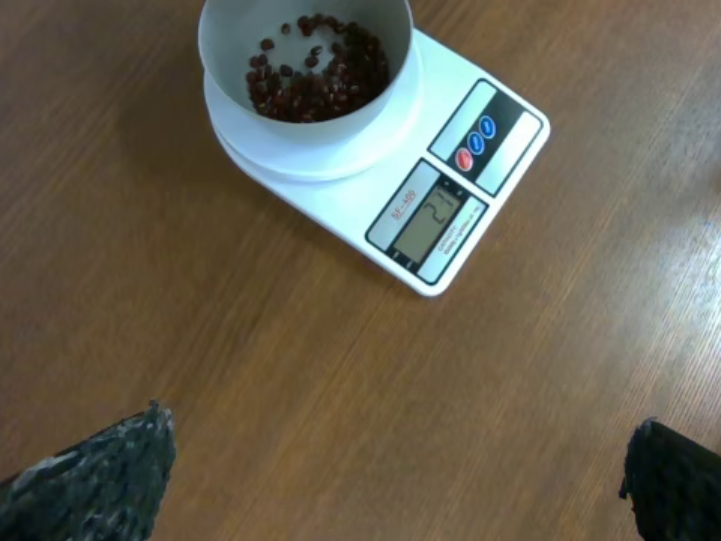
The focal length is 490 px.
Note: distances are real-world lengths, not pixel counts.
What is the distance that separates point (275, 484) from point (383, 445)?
0.070 meters

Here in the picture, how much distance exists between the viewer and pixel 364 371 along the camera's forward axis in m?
0.316

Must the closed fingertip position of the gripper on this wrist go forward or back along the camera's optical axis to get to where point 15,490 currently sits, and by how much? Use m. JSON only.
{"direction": "back", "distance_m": 0.027}

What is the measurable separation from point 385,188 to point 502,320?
11.6cm

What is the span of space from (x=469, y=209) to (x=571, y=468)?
17.6cm

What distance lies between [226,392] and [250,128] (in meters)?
0.165

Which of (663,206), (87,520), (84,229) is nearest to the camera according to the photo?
(87,520)

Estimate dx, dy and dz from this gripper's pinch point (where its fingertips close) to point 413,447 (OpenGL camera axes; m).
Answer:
(0.025, -0.076, -0.208)

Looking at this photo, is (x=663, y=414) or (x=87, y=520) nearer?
(x=87, y=520)

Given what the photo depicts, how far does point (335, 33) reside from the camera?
0.323 metres

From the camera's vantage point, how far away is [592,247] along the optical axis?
32.1 centimetres

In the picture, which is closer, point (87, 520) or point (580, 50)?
point (87, 520)

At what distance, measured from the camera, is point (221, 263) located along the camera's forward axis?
34.0 cm

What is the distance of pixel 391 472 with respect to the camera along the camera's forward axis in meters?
0.301

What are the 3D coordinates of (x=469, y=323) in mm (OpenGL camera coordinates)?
(72, -35, -317)

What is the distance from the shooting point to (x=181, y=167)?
358 mm

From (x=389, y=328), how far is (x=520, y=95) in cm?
19.6

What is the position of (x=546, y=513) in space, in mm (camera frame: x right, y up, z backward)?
(114, -149, -288)

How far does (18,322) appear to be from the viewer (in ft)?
1.124

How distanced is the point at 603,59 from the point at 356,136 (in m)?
0.205

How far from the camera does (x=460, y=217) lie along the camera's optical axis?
0.316m

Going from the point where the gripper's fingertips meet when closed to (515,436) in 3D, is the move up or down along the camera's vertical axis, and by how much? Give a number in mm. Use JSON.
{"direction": "down", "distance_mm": 71}

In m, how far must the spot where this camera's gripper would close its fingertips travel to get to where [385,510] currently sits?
0.231

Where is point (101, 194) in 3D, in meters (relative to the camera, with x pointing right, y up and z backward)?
(-0.180, 0.053, -0.358)

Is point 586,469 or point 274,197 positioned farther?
point 274,197

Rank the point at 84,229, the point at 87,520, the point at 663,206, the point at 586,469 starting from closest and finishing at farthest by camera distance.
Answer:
the point at 87,520, the point at 586,469, the point at 663,206, the point at 84,229

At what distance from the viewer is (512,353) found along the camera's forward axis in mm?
310
